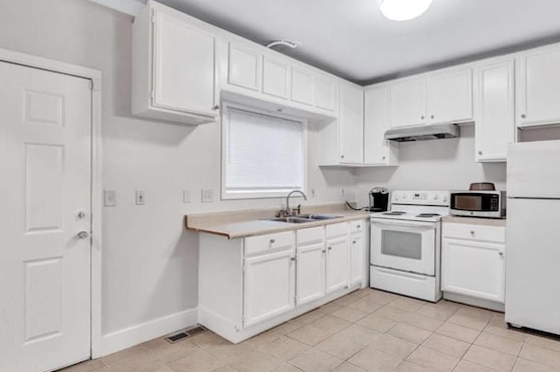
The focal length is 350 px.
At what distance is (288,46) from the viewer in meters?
3.47

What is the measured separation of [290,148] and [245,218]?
1097 mm

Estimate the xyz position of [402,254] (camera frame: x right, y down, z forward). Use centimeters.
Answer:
(133, 75, 369)

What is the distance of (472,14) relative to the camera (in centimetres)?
275

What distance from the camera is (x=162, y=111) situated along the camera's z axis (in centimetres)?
244

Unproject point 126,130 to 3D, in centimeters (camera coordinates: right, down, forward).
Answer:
(-113, -41, 258)

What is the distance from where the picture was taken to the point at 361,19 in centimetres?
287

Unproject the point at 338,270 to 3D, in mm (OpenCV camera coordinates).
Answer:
(594, 866, 3472)

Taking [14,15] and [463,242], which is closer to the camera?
[14,15]

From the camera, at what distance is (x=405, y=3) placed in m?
2.42

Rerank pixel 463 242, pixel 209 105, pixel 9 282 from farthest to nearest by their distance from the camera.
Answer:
pixel 463 242 → pixel 209 105 → pixel 9 282

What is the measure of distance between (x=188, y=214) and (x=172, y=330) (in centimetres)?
94

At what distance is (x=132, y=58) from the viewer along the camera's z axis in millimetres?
2604

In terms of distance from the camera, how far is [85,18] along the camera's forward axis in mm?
2417

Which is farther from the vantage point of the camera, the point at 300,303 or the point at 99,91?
the point at 300,303

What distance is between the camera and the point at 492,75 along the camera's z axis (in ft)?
11.2

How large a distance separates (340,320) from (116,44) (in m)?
2.84

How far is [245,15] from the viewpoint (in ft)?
9.34

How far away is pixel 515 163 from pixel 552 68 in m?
1.05

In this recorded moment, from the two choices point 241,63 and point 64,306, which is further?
point 241,63

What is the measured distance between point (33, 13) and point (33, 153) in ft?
2.84

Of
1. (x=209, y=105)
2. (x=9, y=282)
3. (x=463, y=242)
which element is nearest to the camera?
(x=9, y=282)

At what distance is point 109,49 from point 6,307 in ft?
5.89
